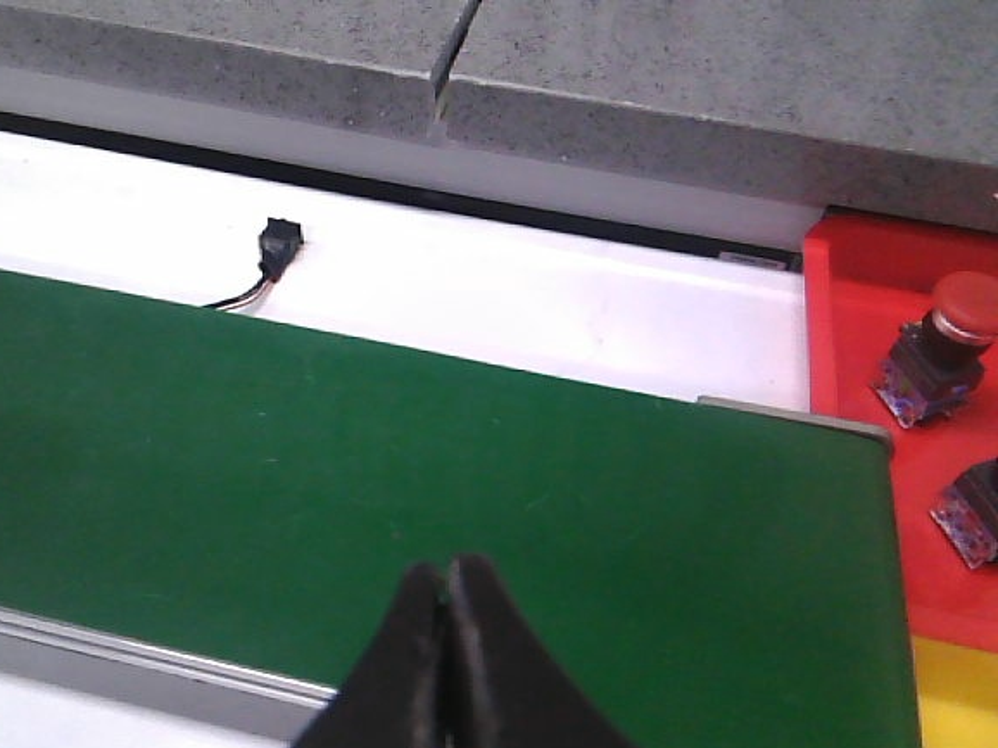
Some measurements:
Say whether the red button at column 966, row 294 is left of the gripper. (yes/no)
No
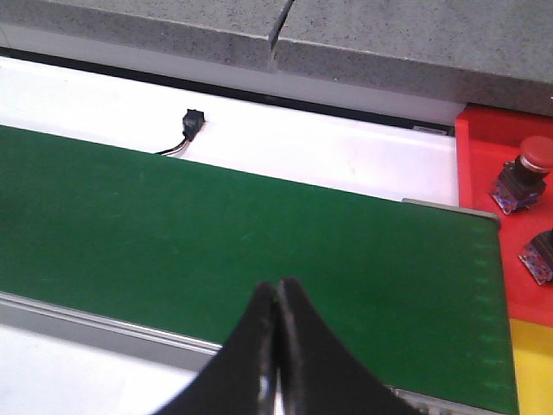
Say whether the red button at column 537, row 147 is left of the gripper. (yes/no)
No
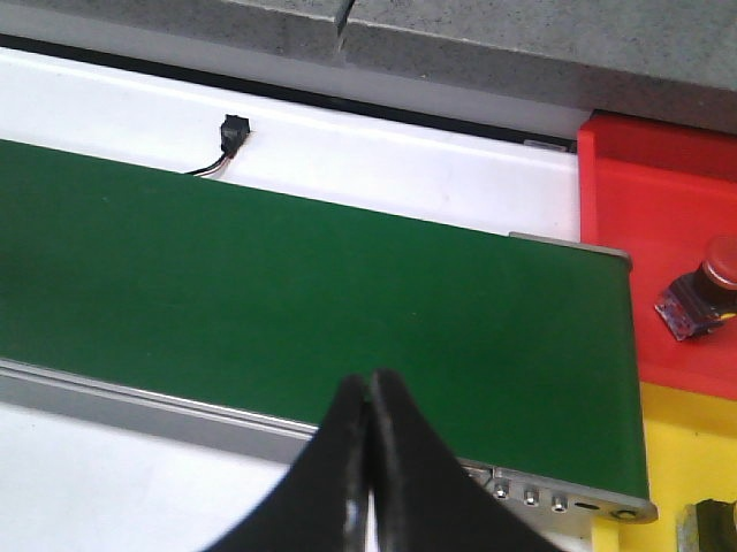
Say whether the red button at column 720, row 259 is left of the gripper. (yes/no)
No
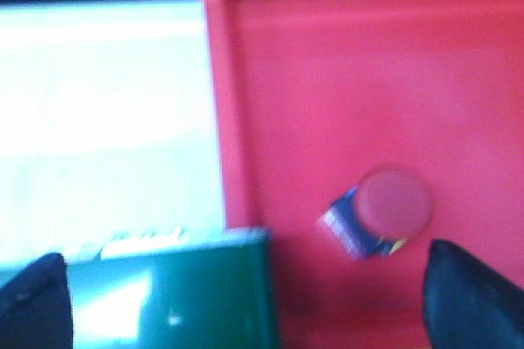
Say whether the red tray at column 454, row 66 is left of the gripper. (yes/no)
No
